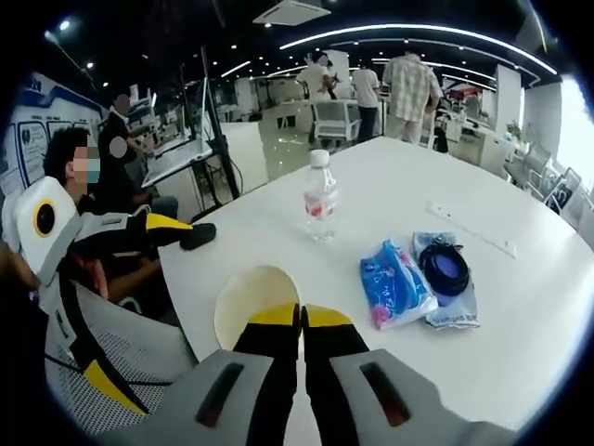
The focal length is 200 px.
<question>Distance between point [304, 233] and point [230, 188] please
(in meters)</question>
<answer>0.573 meters.</answer>
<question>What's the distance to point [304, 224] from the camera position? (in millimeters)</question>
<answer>439 millimeters.</answer>
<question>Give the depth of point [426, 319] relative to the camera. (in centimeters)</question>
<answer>21.5 centimeters.</answer>
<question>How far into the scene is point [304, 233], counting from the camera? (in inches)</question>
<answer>16.3 inches.</answer>
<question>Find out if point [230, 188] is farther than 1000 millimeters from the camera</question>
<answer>No.</answer>
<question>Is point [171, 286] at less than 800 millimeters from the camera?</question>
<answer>Yes.</answer>
